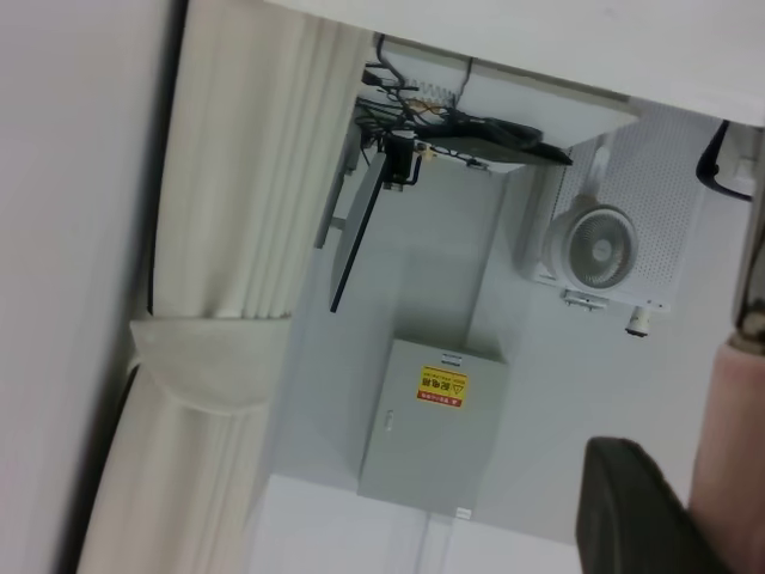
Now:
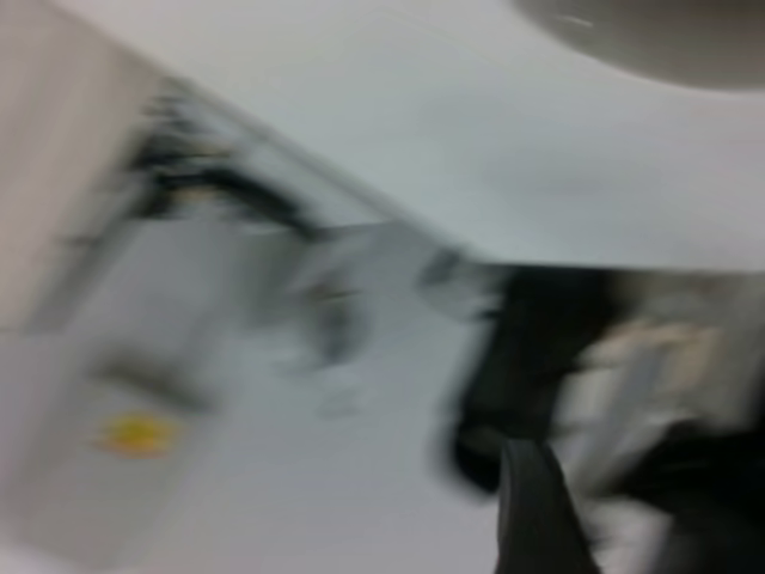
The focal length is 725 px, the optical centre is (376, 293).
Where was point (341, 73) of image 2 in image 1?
out of view
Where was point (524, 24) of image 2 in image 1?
out of view
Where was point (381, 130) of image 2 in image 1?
[622, 16]
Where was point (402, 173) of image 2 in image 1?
[657, 60]
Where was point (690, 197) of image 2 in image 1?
out of view
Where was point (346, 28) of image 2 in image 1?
out of view
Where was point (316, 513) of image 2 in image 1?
hidden
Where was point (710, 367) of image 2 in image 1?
out of view
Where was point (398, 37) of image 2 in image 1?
out of view
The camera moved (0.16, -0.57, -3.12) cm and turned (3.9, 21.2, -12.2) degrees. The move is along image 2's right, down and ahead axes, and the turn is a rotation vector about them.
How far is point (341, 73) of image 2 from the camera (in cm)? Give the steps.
Same point in image 1: out of view, so can't triangulate
Depth by eye ≈ 51.1 cm
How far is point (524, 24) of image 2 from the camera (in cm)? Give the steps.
Same point in image 1: out of view, so can't triangulate
Depth by eye ≈ 34.1 cm
